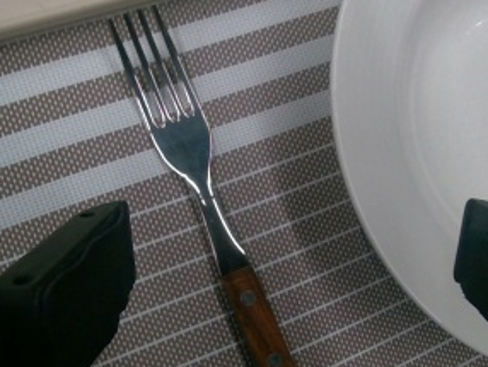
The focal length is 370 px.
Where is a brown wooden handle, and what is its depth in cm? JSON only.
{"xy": [267, 347], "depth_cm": 14.9}
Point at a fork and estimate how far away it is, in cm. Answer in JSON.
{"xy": [168, 103], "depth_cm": 15.4}
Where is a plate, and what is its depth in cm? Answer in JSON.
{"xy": [476, 72], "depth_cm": 16.9}
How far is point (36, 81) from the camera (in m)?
0.146
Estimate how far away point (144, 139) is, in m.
0.153
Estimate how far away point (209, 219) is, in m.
0.154
